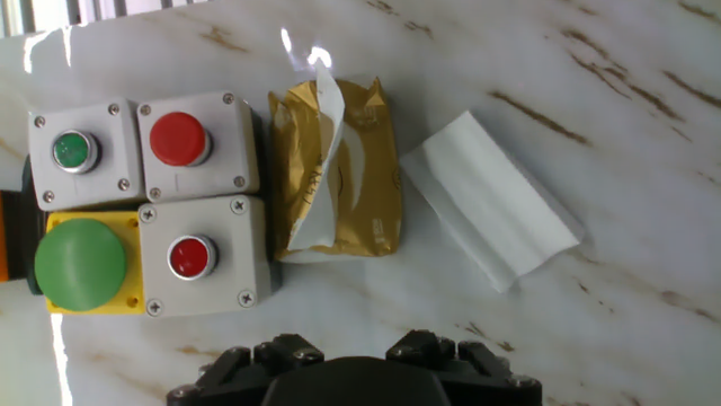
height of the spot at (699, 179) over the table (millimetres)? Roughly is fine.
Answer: 0 mm.
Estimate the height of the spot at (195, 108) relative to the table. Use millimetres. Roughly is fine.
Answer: 68 mm.
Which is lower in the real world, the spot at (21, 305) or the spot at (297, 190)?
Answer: The spot at (21, 305).
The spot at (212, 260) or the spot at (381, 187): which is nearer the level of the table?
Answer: The spot at (381, 187).
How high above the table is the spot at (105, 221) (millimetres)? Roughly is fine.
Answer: 68 mm.
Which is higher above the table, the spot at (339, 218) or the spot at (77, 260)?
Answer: The spot at (77, 260).
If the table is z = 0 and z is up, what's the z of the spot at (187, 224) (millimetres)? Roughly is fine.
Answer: 81 mm.
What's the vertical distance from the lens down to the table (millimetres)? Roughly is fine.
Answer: 407 mm.
